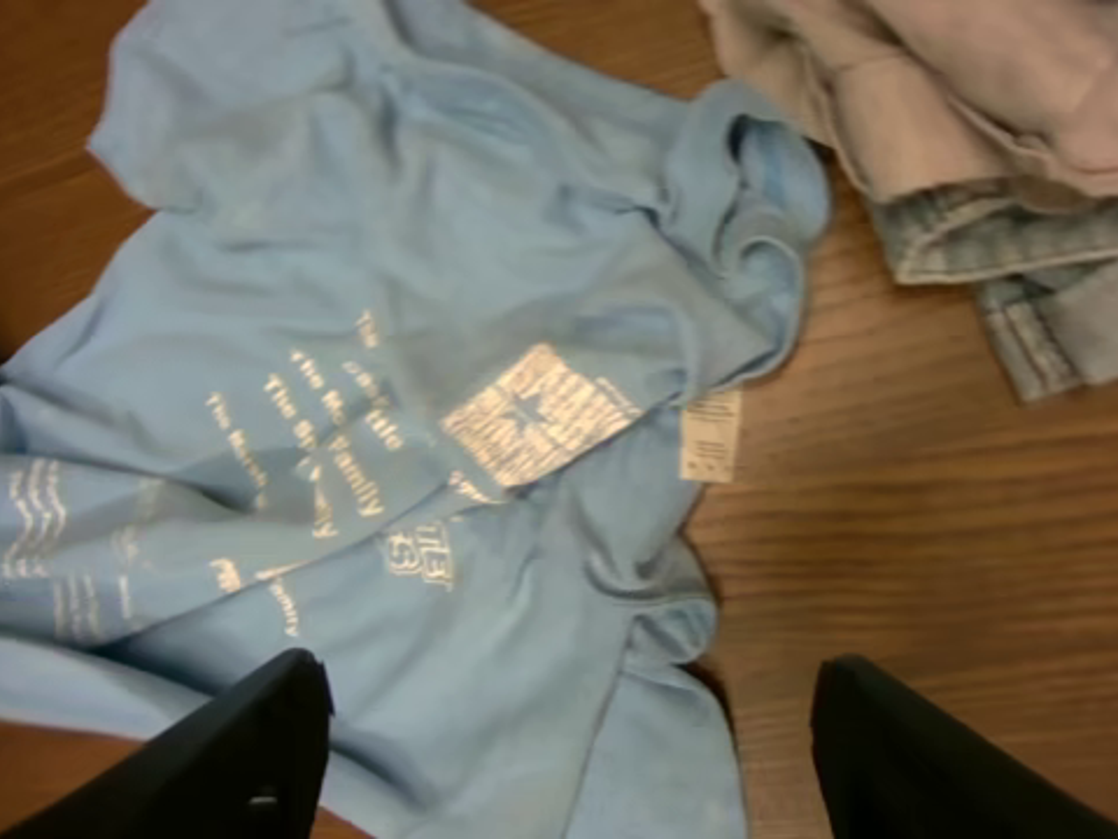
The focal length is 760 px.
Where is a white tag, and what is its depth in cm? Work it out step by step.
Pixel: (711, 416)
Opposite edges: (711, 395), (711, 481)
Size in pixels = 481 - 395 = 86 px
Actual size ~ 3.3 cm
Distance from the camera = focal length * actual size / size in pixels = 760 * 3.3 / 86 = 29.2 cm
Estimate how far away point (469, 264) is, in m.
0.321
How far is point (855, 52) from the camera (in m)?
0.207
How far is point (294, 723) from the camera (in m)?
0.085
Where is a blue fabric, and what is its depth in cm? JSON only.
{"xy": [324, 450], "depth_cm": 34.1}
